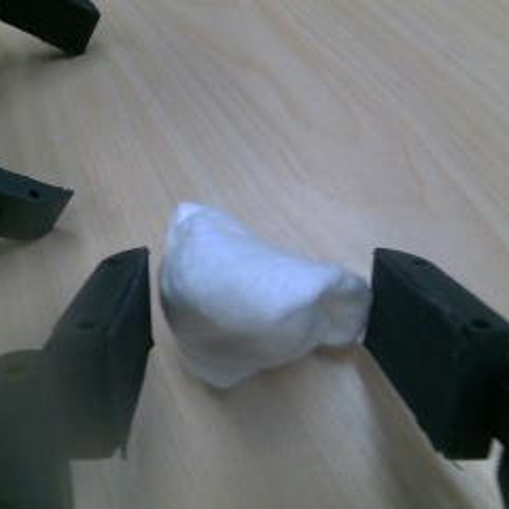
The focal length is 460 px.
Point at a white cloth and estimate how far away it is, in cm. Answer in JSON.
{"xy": [259, 302], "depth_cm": 7.5}
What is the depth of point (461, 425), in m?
0.069
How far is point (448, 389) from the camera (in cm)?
6.8
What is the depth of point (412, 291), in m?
0.076
